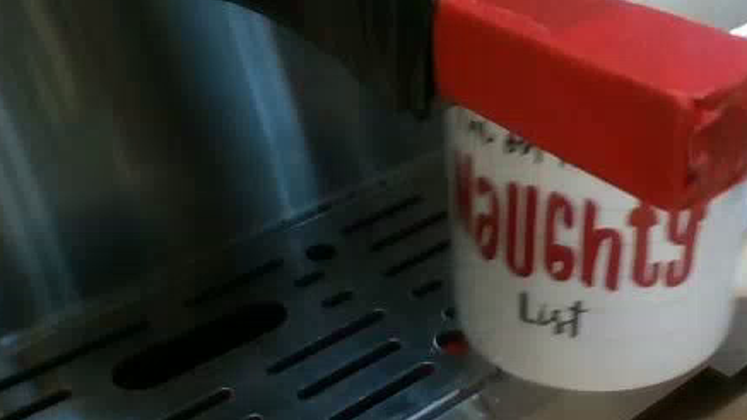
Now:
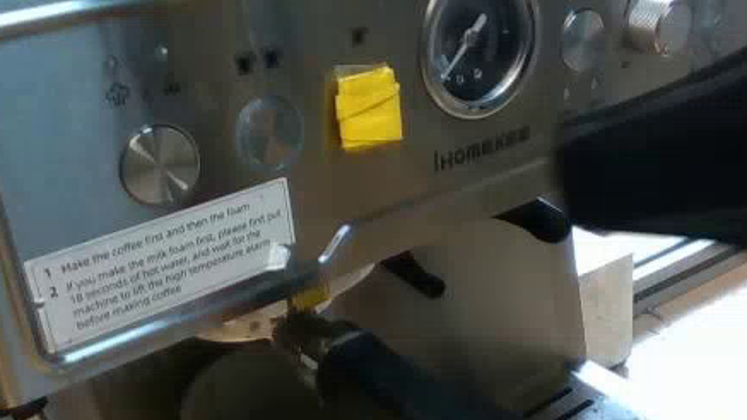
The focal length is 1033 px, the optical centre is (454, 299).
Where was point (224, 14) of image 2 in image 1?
out of view
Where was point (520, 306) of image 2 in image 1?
hidden
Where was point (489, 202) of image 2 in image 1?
out of view
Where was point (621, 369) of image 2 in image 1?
hidden
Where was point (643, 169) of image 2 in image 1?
out of view
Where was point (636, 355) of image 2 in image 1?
hidden
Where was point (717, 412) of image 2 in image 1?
out of view
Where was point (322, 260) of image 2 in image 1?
out of view
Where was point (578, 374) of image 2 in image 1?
hidden
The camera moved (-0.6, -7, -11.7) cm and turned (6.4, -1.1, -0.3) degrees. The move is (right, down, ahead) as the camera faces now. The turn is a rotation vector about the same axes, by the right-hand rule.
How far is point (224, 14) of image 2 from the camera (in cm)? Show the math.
Match in image 1: out of view, so can't triangulate
Depth by eye ≈ 24.8 cm
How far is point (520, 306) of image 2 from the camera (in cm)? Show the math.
Match in image 1: hidden, so can't triangulate
Depth by eye ≈ 51.6 cm
